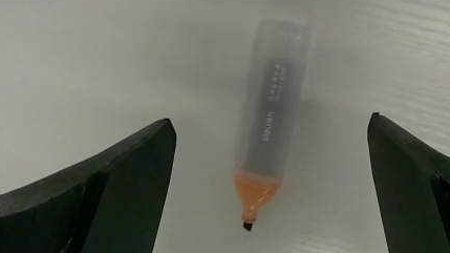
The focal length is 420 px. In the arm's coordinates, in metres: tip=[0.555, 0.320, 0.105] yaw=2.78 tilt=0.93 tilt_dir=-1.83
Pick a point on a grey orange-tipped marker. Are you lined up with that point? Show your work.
Grey orange-tipped marker: at (268, 97)
Going straight down, the gripper lands at: (291, 115)
Offset right in the image ≈ -0.012 m
Offset up in the image ≈ 0.008 m
Image right, in the arm's axes = (cos(yaw), sin(yaw)) = (cos(2.78), sin(2.78)) = (-0.935, 0.354)
Image up, in the arm's axes = (-sin(yaw), cos(yaw)) = (-0.354, -0.935)
Move = offset right · image right + offset up · image up = -0.012 · (-0.935, 0.354) + 0.008 · (-0.354, -0.935) = (0.008, -0.012) m
Target = tip + move = (0.555, 0.320) + (0.008, -0.012) = (0.563, 0.308) m
Length of the move = √(0.008² + (-0.012)²) = 0.014 m
Lined up (within 0.02 m)? 0.014 < 0.02, so yes
